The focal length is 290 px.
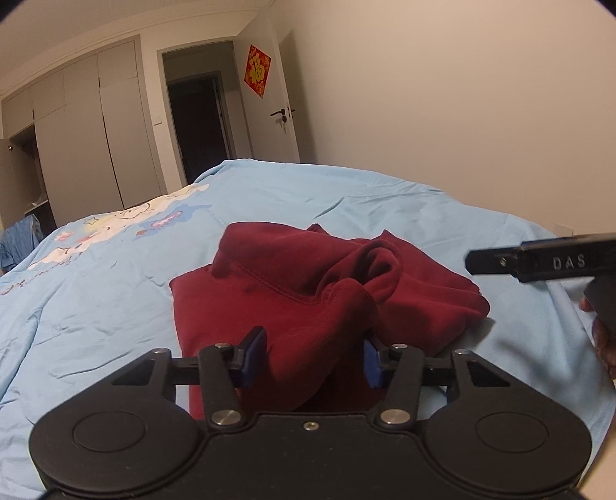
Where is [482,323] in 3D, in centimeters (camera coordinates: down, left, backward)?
(5.4, -14.9, -21.8)

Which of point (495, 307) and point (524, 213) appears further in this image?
point (524, 213)

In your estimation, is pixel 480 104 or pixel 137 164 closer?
pixel 480 104

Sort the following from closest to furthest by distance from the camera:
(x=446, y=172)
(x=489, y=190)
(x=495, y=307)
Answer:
(x=495, y=307) < (x=489, y=190) < (x=446, y=172)

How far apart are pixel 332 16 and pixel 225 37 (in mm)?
1354

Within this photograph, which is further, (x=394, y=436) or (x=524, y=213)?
(x=524, y=213)

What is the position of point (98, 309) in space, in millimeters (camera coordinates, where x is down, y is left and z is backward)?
(77, 344, -364)

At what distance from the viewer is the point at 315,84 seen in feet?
7.244

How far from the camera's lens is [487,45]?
885 mm

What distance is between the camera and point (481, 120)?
3.797ft

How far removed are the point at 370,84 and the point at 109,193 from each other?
2.540 m

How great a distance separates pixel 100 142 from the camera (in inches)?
81.27

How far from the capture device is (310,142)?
8.668 feet

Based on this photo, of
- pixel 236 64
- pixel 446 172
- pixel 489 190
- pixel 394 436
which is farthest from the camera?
pixel 236 64

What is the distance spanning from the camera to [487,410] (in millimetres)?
58

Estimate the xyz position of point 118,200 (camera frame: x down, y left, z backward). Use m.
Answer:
(-0.619, 1.932, -2.350)

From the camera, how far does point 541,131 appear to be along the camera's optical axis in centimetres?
88.9

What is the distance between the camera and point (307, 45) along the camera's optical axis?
2.044 meters

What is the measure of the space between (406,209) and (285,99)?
2.064m

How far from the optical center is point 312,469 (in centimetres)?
4.8

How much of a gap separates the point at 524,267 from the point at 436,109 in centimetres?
161.7

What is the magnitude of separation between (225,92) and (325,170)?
3.677 metres

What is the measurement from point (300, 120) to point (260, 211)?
2387 millimetres
